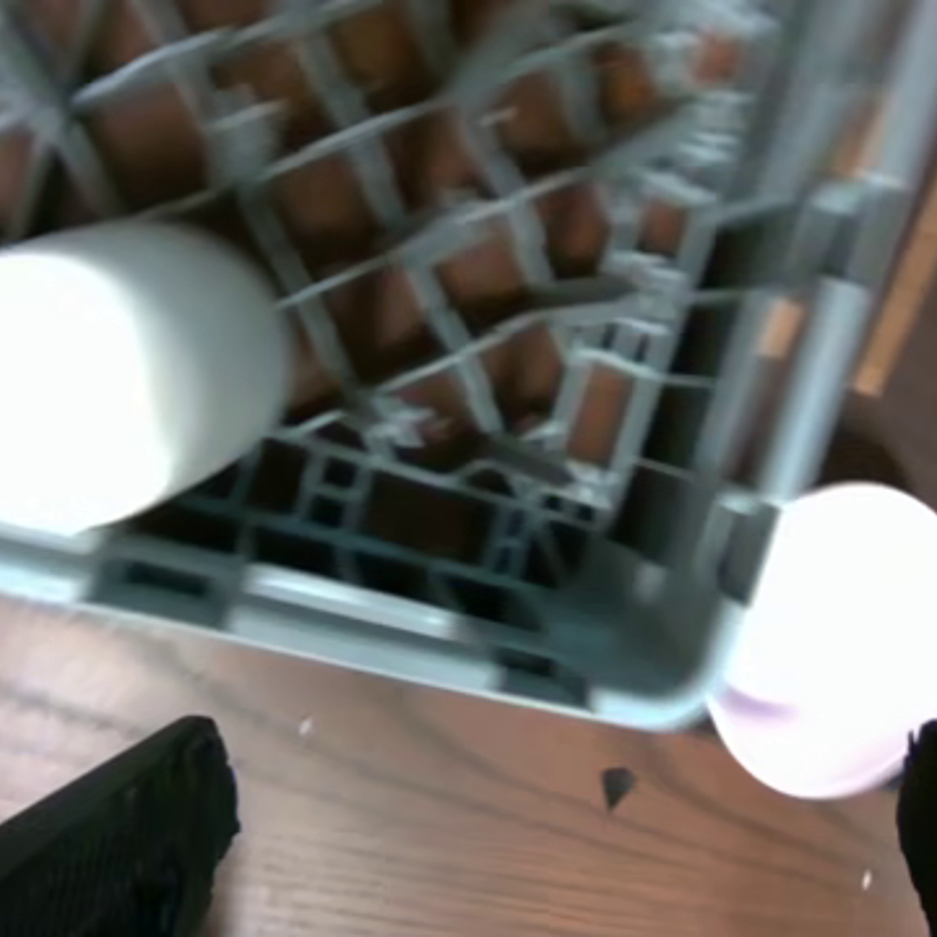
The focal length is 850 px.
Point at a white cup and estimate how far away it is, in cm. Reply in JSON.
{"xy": [89, 352], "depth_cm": 16.5}
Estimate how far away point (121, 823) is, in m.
0.073
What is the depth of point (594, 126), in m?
0.295
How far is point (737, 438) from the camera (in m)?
0.253
